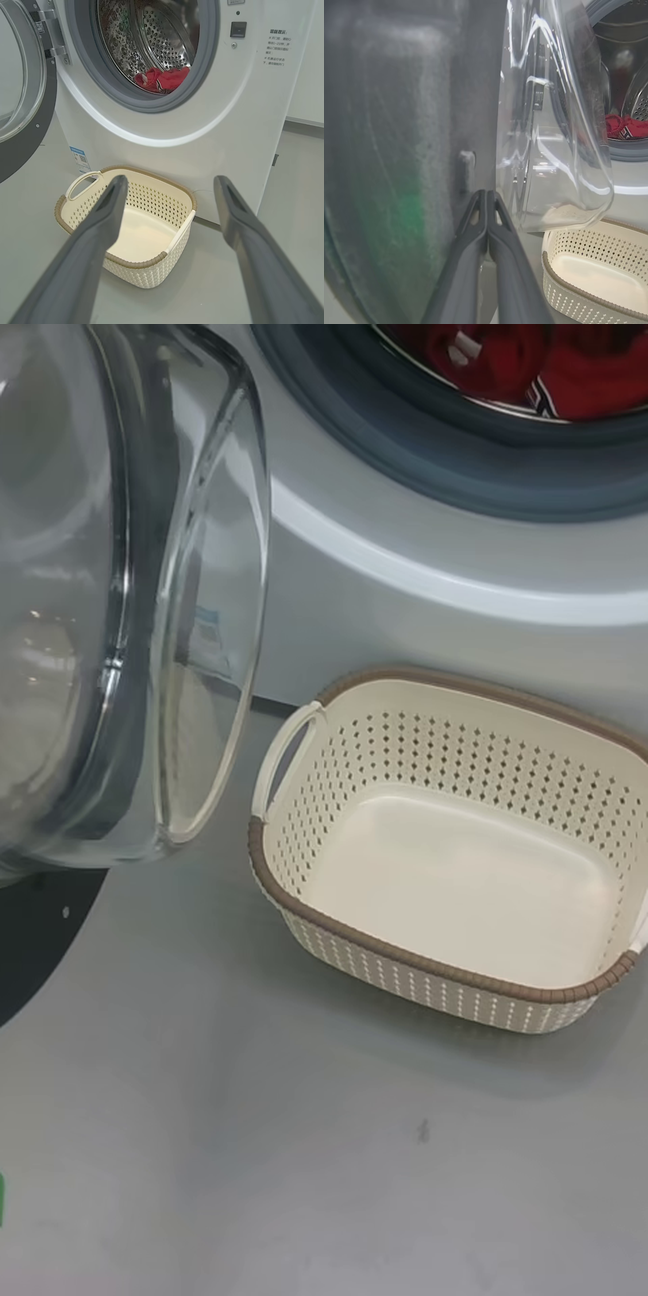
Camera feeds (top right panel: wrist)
Compare the depth of the spot at pixel column 634, row 54 and the spot at pixel column 615, row 112. Which is farther?
a: the spot at pixel column 634, row 54 b: the spot at pixel column 615, row 112
b
Which is farther away in this picture, the spot at pixel column 551, row 292 or the spot at pixel column 620, row 73?
a: the spot at pixel column 620, row 73 b: the spot at pixel column 551, row 292
a
Give the depth of the spot at pixel column 620, row 99 relative to the camera.
a: 24.1 cm b: 11.0 cm c: 116.6 cm d: 53.0 cm
d
I'd like the distance from the camera to the spot at pixel column 637, row 38.
a: 24.9 cm b: 44.3 cm c: 14.0 cm
b
What's the spatial distance between the spot at pixel column 551, row 292 and the spot at pixel column 620, row 99?
a: 26.2 cm b: 46.6 cm c: 147.6 cm d: 82.9 cm
b
Straight-line distance, the spot at pixel column 620, row 73 to the spot at pixel column 615, row 112?
a: 18.0 cm b: 9.1 cm
b
